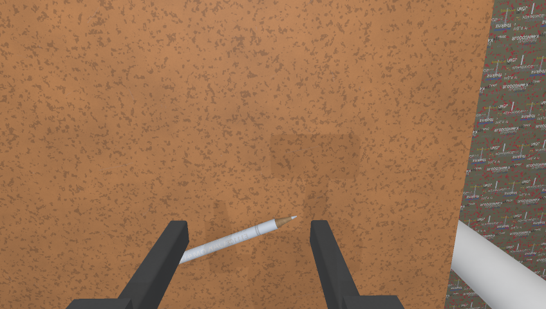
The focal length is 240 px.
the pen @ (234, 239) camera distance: 250 mm
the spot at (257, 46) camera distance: 206 mm
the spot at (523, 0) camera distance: 848 mm
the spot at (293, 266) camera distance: 276 mm
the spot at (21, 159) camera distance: 227 mm
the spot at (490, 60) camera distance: 903 mm
